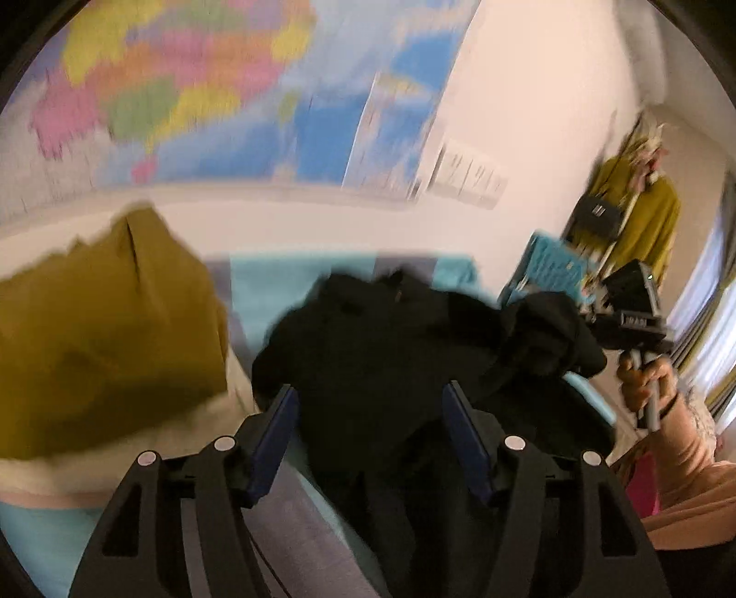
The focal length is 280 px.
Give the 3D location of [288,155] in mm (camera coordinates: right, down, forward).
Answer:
(-104, -208, 314)

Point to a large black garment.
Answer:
(382,350)

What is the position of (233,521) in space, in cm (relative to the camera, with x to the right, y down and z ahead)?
(-3.0, 4.5, 4.5)

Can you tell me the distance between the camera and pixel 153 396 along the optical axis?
141 millimetres

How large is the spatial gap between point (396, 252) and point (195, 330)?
424 millimetres

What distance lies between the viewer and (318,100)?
28.1cm

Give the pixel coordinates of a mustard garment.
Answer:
(115, 322)

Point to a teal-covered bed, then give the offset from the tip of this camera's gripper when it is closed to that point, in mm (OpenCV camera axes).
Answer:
(267, 285), offset (-148, -79, 265)

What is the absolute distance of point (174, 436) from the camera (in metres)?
0.156

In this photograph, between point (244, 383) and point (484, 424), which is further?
point (244, 383)

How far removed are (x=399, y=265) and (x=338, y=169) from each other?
0.766 ft

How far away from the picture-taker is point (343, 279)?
0.410 metres

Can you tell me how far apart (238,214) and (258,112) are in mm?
138

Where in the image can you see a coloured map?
[183,82]

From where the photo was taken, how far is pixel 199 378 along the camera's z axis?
165 millimetres

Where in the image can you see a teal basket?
(552,267)

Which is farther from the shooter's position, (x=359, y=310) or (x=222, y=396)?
(x=359, y=310)

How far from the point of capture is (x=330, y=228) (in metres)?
0.427

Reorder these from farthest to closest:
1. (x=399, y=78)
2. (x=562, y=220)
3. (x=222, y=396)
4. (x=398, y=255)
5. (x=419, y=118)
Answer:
(x=562, y=220) → (x=398, y=255) → (x=419, y=118) → (x=399, y=78) → (x=222, y=396)

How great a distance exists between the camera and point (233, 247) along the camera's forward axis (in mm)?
354

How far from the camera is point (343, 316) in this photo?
1.144 ft

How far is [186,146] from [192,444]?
0.309 m
